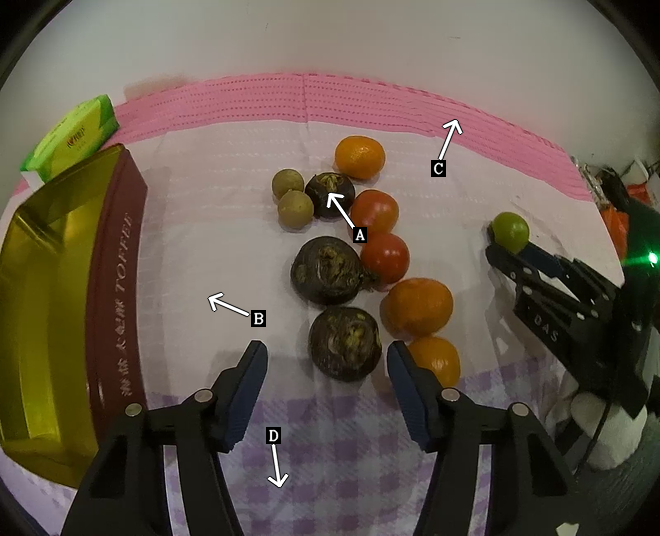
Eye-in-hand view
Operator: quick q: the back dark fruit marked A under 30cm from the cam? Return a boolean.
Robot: true
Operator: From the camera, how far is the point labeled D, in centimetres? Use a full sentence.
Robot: The camera sees the point labeled D at a depth of 9.9cm.
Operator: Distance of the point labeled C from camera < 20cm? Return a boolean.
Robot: false
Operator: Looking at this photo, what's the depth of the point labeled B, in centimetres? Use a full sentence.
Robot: Along the camera's viewing axis, the point labeled B is 13.7cm out.
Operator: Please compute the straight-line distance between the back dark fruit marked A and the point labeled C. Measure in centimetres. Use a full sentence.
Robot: In the real scene, the back dark fruit marked A and the point labeled C are separated by 28.2cm, point to point.
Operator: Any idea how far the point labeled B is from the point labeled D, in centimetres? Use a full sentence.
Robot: The distance separating the point labeled B and the point labeled D is roughly 11.4cm.
